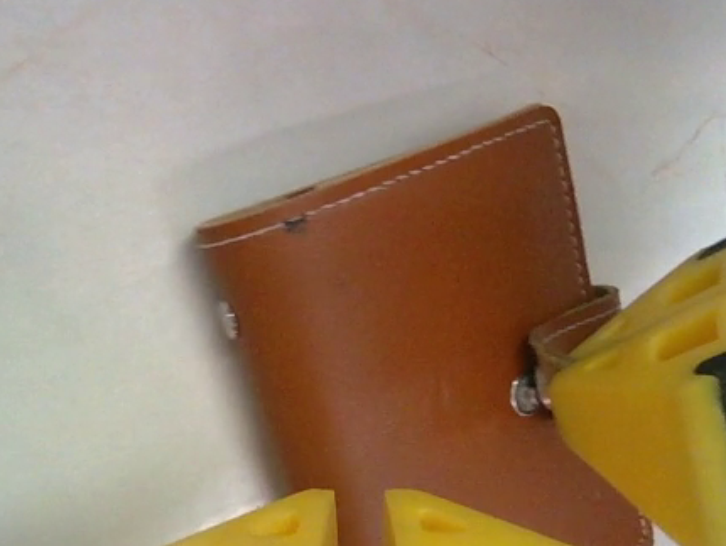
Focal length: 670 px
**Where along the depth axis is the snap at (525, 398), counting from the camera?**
13.1cm

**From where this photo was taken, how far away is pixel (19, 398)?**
9.5cm

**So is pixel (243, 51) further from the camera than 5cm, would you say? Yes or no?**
yes

